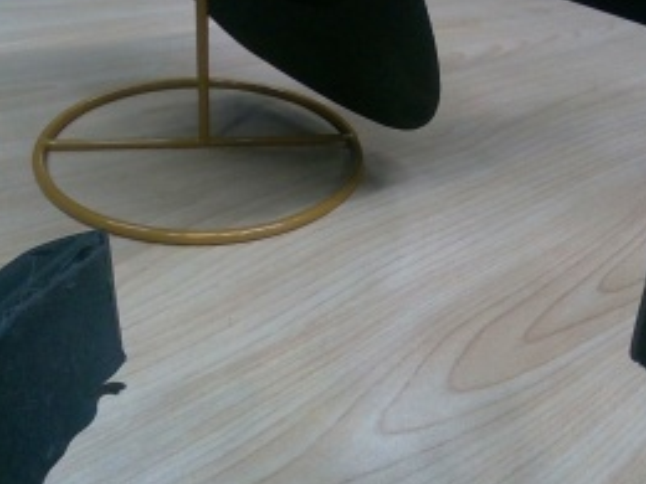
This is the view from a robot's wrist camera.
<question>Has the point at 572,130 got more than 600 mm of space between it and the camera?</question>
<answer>No</answer>
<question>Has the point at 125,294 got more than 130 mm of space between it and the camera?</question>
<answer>Yes</answer>
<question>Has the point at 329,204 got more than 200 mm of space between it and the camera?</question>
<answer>Yes</answer>
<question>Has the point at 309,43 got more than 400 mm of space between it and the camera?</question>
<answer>No</answer>
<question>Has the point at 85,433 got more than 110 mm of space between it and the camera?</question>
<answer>Yes</answer>
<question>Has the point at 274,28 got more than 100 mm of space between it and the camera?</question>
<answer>Yes</answer>
